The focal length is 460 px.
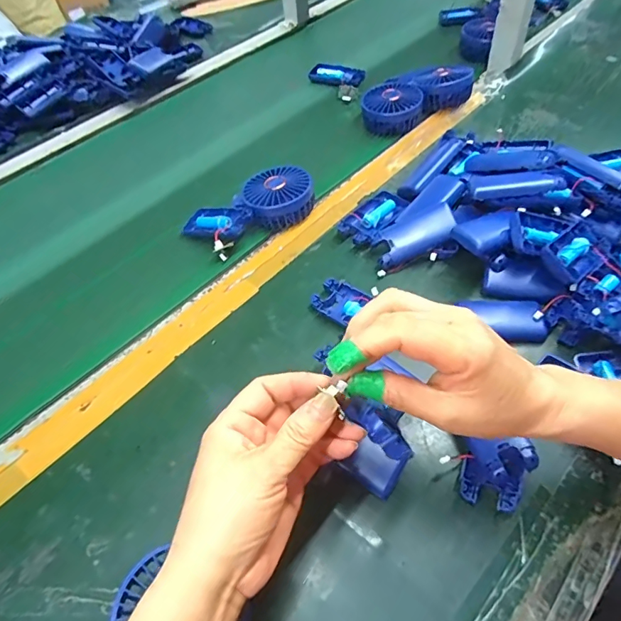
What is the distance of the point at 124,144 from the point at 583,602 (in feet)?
2.709

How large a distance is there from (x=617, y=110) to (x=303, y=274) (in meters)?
0.520

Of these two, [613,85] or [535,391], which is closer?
[535,391]

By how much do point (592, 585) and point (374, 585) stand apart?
0.510 feet

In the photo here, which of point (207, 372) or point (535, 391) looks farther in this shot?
point (207, 372)

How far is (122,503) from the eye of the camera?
0.381m

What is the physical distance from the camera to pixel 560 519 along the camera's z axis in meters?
0.354

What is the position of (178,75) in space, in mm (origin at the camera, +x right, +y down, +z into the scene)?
(-224, -399, 781)

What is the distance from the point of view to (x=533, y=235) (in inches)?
17.57

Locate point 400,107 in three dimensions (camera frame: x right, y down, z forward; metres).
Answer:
(0.126, -0.284, 0.642)

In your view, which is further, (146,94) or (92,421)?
(146,94)

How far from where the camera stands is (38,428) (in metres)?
0.419

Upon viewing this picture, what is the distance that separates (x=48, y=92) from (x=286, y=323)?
0.580m

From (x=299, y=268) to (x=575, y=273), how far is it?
27.5 centimetres

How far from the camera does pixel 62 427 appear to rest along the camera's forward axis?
418 mm

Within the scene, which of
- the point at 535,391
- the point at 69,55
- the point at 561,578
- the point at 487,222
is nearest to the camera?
the point at 535,391

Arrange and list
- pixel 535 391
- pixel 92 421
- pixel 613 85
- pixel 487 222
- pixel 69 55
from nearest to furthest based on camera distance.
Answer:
pixel 535 391, pixel 92 421, pixel 487 222, pixel 613 85, pixel 69 55

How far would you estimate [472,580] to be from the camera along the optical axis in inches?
13.34

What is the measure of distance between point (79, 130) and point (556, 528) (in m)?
0.802

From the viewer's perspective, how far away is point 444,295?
492 mm

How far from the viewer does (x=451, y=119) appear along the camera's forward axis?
66.4 cm

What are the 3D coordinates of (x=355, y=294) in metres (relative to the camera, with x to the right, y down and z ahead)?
(0.047, -0.017, 0.478)

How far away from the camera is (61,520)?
0.375 m
